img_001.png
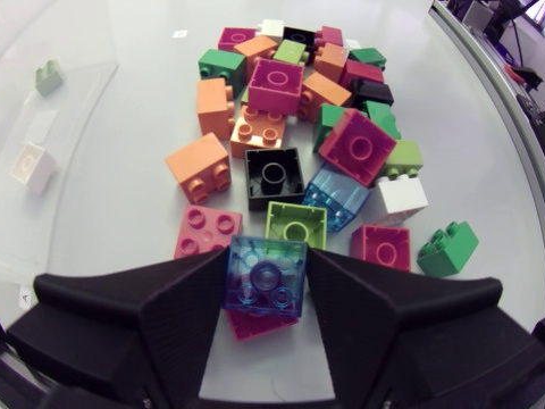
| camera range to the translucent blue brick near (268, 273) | 11 cm. |
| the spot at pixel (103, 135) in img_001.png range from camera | 17 cm. |
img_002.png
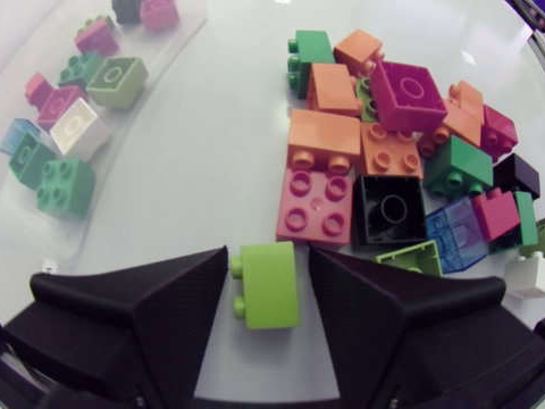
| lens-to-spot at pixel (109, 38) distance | 9 cm. |
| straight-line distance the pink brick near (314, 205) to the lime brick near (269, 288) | 4 cm. |
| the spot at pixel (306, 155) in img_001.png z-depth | 18 cm. |
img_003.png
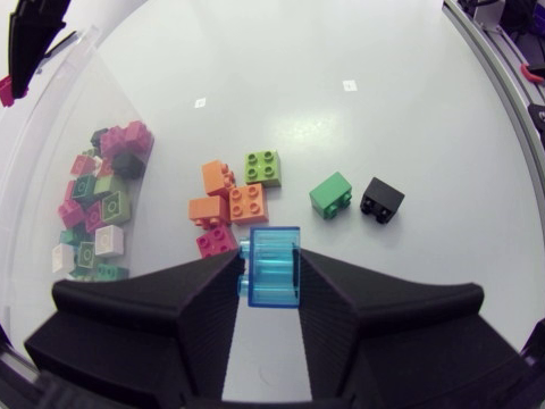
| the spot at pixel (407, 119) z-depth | 25 cm. |
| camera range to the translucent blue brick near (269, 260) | 10 cm. |
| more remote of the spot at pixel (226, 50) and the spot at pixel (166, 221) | The spot at pixel (226, 50). |
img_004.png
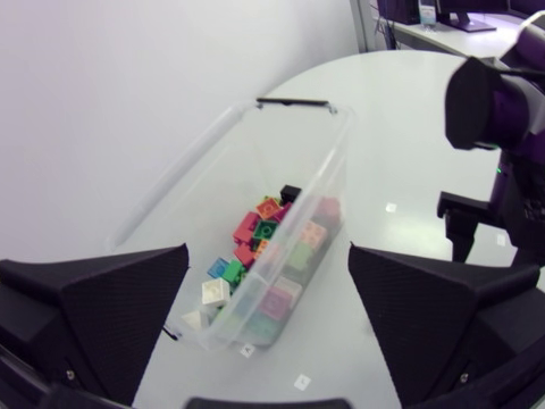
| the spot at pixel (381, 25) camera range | 107 cm. |
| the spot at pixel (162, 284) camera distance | 8 cm. |
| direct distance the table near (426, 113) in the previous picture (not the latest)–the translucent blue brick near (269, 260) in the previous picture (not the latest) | 26 cm. |
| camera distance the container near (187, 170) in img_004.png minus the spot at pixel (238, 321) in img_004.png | 15 cm. |
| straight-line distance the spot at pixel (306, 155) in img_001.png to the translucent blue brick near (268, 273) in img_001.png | 10 cm. |
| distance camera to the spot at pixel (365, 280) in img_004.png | 9 cm. |
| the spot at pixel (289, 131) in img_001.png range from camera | 18 cm. |
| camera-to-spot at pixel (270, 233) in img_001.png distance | 13 cm. |
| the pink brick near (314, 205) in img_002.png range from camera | 11 cm. |
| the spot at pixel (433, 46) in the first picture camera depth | 27 cm. |
